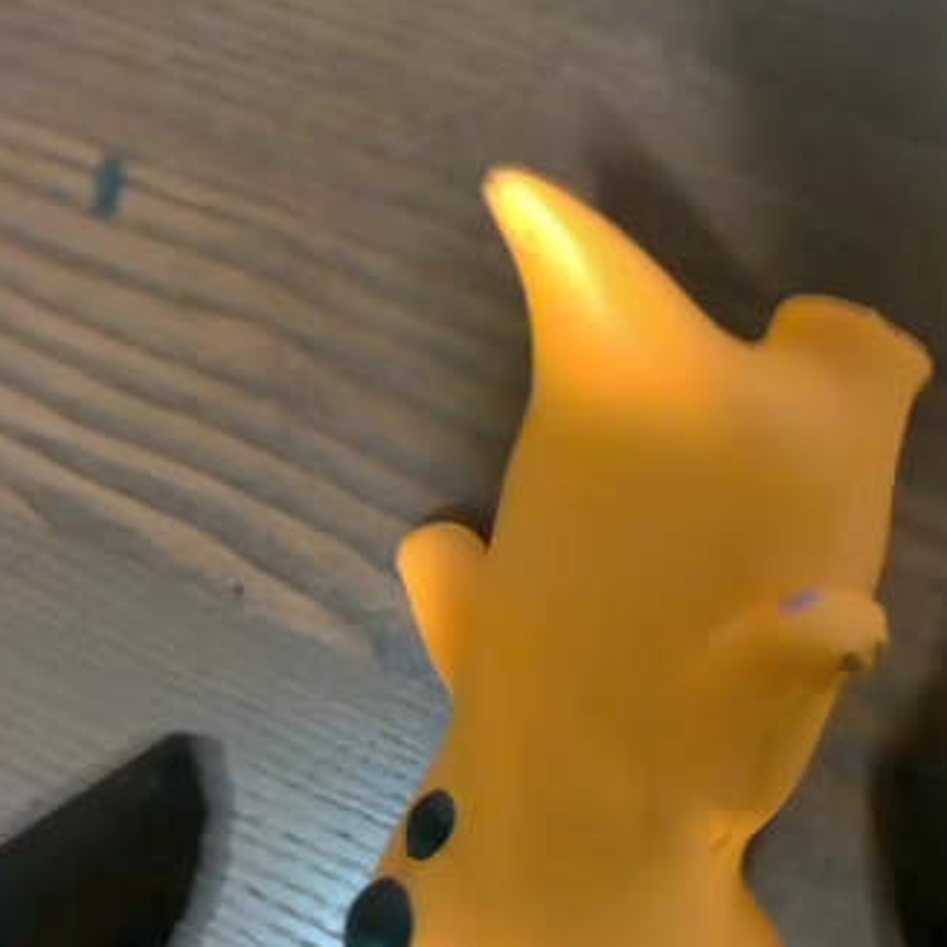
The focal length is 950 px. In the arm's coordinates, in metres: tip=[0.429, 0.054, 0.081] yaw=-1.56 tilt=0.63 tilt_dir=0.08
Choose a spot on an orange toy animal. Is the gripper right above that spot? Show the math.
Orange toy animal: pixel (655, 626)
Going straight down, the gripper lands at: (535, 743)
Gap right in the picture ≈ 0.016 m
Gap up in the picture ≈ 0.016 m
Picture right, in the arm's axes = (cos(yaw), sin(yaw)) = (cos(-1.56), sin(-1.56)) = (0.011, -1.000)
Picture up, in the arm's axes = (-sin(yaw), cos(yaw)) = (1.000, 0.011)
Move = gap right · picture right + gap up · picture up = 0.016 · (0.011, -1.000) + 0.016 · (1.000, 0.011) = (0.016, -0.016) m
New position = tip + move = (0.429, 0.054) + (0.016, -0.016) = (0.445, 0.038) m
Distance to move = √(0.016² + (-0.016)²) = 0.023 m
Lined up (within 0.02 m)? 0.023 ≥ 0.02, so no
